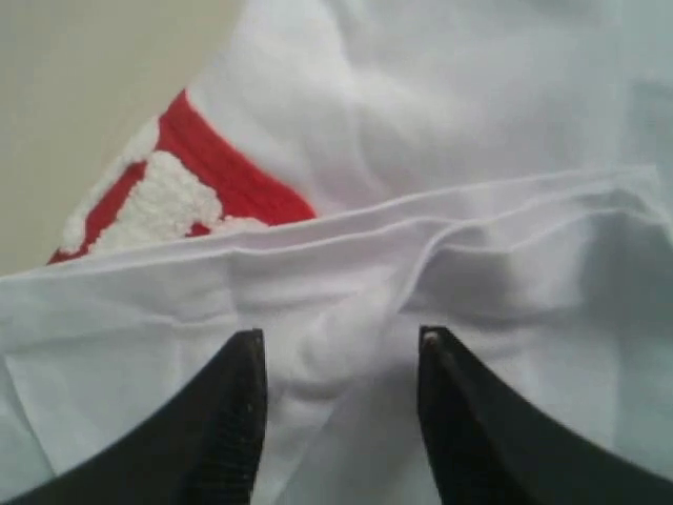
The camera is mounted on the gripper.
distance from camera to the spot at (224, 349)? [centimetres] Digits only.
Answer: 10
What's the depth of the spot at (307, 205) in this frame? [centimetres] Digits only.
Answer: 13
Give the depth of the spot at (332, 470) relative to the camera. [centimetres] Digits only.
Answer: 13
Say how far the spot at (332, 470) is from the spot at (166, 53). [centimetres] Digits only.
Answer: 15
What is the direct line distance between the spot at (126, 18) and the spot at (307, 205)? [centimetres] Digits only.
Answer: 11
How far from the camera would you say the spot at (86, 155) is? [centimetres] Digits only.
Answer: 19
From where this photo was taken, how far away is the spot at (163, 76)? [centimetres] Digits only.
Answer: 18
